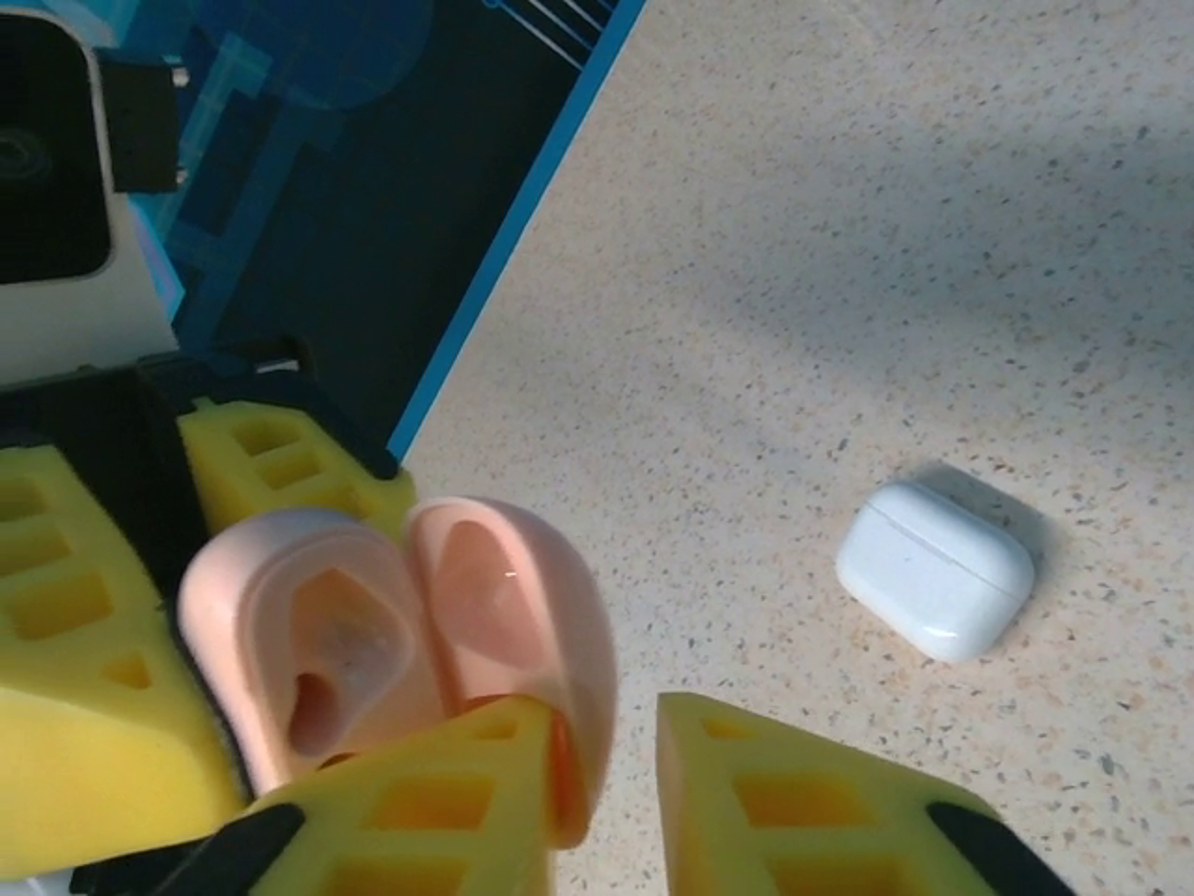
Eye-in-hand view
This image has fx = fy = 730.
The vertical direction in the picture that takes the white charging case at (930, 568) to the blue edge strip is up.
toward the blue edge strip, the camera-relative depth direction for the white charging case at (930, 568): farther
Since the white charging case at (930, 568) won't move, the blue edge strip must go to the right in the image to meet it.
